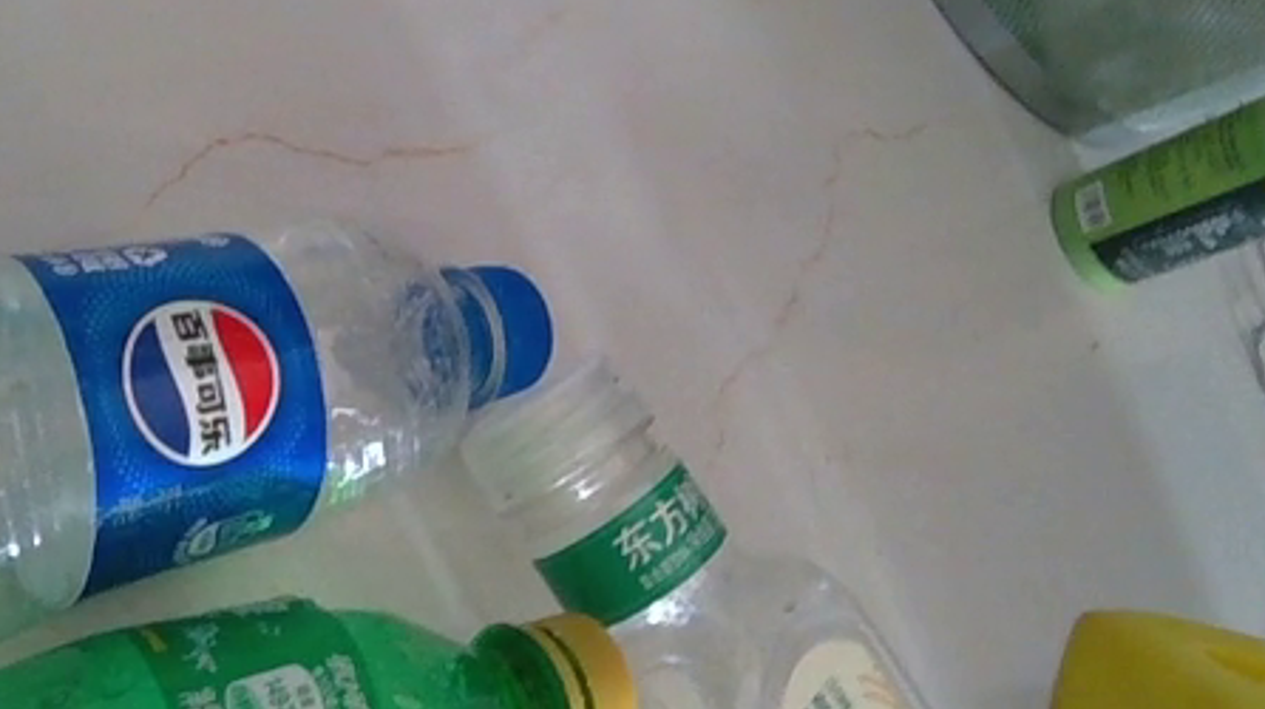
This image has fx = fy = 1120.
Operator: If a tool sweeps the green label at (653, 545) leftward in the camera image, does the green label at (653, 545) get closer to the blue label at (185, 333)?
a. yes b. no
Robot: a.
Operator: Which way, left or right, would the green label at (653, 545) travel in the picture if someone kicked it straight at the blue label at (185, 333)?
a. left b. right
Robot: a.
